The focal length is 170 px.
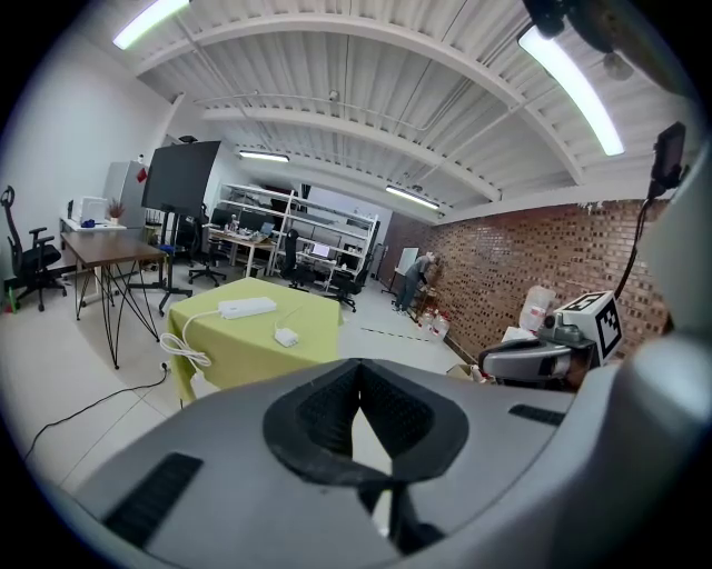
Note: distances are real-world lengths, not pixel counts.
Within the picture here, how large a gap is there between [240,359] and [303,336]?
0.726ft

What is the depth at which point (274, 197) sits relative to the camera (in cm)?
354.8

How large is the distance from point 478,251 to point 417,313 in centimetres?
179.9

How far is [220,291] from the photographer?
24.97 inches

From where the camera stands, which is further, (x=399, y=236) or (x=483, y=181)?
(x=399, y=236)

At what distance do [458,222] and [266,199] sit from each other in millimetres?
5092

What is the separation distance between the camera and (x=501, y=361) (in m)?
0.130

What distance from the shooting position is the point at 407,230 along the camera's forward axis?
5607 mm

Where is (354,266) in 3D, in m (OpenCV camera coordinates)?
(-0.067, -0.373, 4.299)

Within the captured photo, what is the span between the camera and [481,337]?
2092 mm

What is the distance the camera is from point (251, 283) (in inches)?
33.53

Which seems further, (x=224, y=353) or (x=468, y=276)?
(x=468, y=276)

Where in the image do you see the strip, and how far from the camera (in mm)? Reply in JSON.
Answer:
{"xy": [248, 309], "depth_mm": 551}

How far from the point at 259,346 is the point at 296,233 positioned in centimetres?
257.6

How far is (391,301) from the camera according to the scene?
14.816 ft

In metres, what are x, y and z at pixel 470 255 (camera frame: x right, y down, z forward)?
(2.112, -0.478, 2.778)

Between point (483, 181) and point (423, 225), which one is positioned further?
point (423, 225)

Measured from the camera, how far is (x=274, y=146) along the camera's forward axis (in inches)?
115.84
